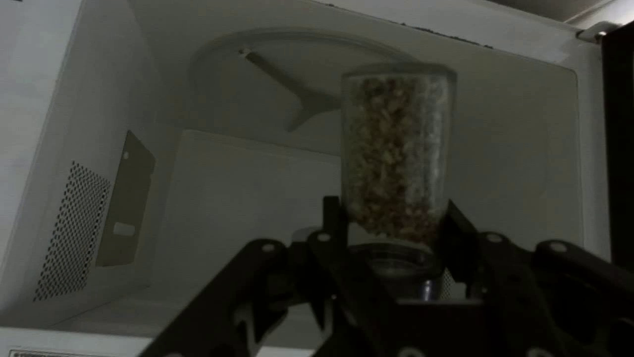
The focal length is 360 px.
**Question:** Quick one: the spice bottle at (398, 153) or pixel (109, 63), which is farther out from the camera? Tell me briefly.
**Answer:** It would be pixel (109, 63).

**Question:** Tell me the distance from the viewpoint to pixel (437, 268). Tell me briefly.
**Answer:** Roughly 14.0 cm.

**Question:** Which of pixel (41, 77) and pixel (592, 163) is at the greater distance from the camera? Tell me briefly.
**Answer:** I think pixel (592, 163).

**Question:** Depth of pixel (206, 138) from the viewer? Tell me briefly.
**Answer:** Estimated at 55.0 cm.

**Question:** distance from camera to pixel (193, 94)? Tell me briefly.
**Answer:** About 41.8 cm from the camera.

**Question:** Pixel (51, 317) is how far from the camera? Tell me briefly.
**Answer:** Close to 23.3 cm.

